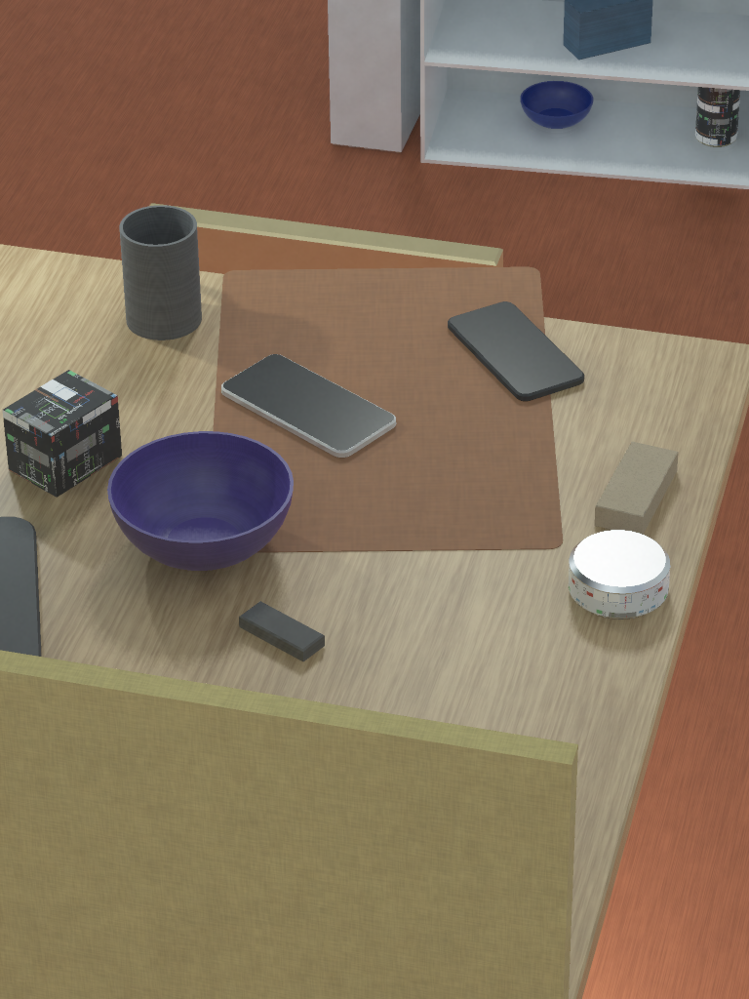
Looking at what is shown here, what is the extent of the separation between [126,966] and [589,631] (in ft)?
1.874

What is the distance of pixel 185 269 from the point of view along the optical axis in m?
2.874

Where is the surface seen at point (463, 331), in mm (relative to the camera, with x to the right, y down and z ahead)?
(84, -159, 2900)

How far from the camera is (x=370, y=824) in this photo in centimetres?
202.3

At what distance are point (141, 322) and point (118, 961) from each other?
888mm

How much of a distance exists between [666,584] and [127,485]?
473mm

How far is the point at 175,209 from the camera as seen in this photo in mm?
2899

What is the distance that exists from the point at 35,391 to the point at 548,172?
84.75 inches

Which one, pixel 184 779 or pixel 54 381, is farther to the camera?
pixel 54 381

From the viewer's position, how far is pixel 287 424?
278.4 centimetres

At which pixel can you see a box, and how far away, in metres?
(636, 488), 2.677 metres

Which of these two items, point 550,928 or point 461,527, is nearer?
point 550,928

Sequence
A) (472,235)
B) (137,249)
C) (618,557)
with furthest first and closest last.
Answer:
(472,235)
(137,249)
(618,557)

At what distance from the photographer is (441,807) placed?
1997 millimetres

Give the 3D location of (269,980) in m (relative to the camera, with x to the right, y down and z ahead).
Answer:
(-0.073, 0.335, 2.138)

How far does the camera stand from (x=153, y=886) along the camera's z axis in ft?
6.926

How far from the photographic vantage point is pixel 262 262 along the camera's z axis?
4.251 meters

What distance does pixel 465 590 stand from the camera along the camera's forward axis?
2.603 meters
